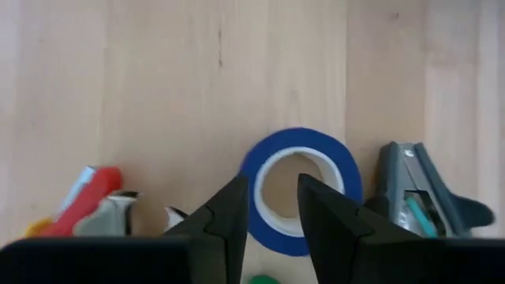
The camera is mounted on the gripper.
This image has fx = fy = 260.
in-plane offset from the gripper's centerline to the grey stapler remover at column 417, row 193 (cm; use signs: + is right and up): [+7.6, -1.6]
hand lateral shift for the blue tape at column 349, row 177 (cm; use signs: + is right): +3.8
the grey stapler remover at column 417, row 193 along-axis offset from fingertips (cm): 1.9
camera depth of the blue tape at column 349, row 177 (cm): 12.6
